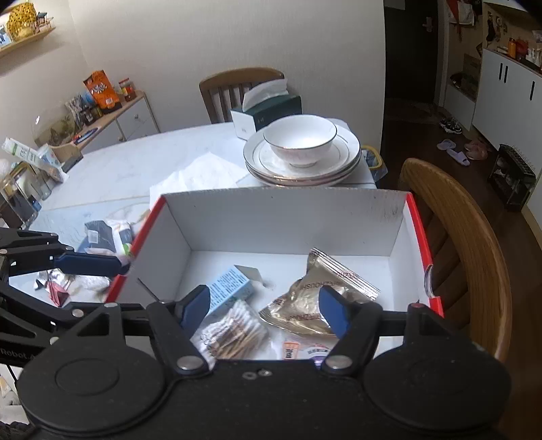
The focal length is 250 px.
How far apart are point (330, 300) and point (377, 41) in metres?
1.28

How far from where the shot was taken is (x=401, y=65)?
1.99 metres

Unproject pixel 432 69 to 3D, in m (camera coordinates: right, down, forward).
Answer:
(1.872, -1.811, 1.921)

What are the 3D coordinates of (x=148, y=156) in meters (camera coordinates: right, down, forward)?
(-0.317, -0.204, 0.611)

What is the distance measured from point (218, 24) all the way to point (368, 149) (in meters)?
1.04

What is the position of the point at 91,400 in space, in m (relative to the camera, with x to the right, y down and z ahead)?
(-0.037, 0.036, 0.035)

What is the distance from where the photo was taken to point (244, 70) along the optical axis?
102.9cm

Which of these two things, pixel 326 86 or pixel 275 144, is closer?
pixel 275 144

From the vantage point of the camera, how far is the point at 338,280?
25.0cm

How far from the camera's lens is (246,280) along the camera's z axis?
27.4 centimetres

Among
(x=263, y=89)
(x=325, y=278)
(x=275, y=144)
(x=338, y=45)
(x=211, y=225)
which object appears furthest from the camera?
(x=338, y=45)

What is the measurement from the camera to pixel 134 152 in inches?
25.70

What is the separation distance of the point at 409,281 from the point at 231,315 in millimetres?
184

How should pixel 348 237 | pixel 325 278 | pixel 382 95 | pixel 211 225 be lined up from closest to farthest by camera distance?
1. pixel 325 278
2. pixel 348 237
3. pixel 211 225
4. pixel 382 95

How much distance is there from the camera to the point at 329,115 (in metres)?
1.21

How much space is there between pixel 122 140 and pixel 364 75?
1.24 m

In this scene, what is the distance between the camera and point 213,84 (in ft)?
3.60

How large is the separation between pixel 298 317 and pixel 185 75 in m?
1.33

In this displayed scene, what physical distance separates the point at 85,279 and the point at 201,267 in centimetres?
23.2

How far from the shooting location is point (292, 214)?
274mm

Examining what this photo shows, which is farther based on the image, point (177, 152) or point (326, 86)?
point (326, 86)

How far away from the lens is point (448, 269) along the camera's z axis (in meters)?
0.36

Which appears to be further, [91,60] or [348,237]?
[91,60]
